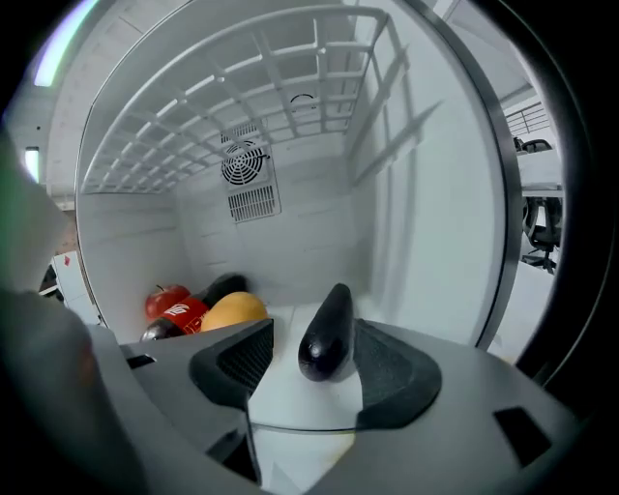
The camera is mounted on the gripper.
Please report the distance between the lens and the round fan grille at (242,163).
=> Maybe 22.0 centimeters.
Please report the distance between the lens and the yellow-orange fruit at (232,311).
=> Maybe 13.0 centimeters.
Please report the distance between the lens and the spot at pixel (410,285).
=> Maybe 9.1 centimeters.
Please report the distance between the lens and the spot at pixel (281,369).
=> Maybe 11.5 centimeters.
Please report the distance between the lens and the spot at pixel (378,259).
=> Maybe 14.8 centimeters.
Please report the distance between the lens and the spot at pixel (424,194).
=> Maybe 6.4 centimeters.
